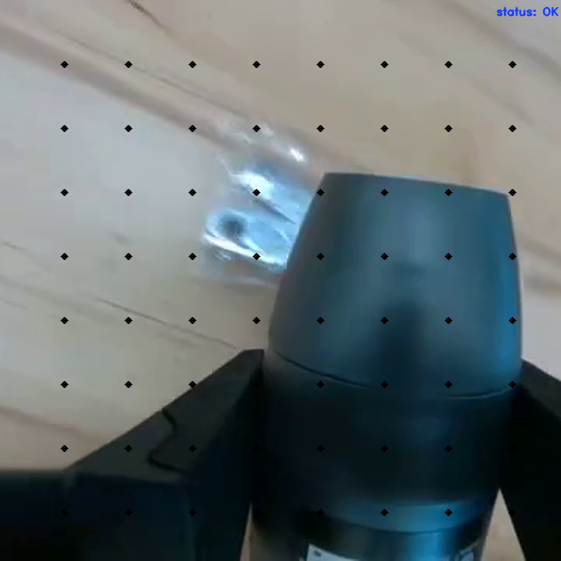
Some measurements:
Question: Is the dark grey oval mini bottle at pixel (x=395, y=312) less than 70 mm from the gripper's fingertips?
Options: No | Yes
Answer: Yes

